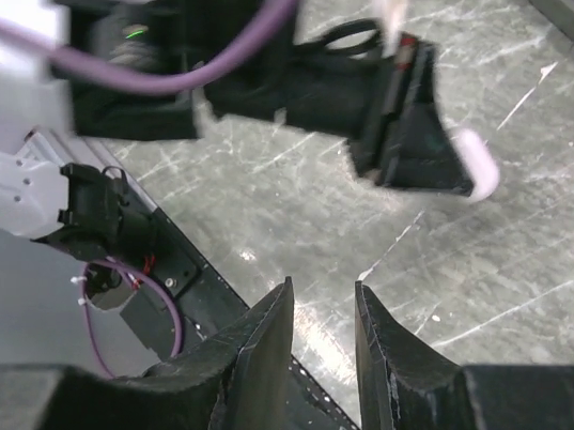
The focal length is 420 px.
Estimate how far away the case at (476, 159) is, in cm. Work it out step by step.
True size ≈ 5.7 cm
Opposite edges: (468, 128), (486, 197)
Apparent size = √((486 - 468)² + (197 - 128)²) = 71 px
Depth = focal length × true size / apparent size = 420 × 5.7 / 71 = 33.7 cm
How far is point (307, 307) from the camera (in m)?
0.467
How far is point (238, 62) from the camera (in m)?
0.231
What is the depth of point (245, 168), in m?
0.532
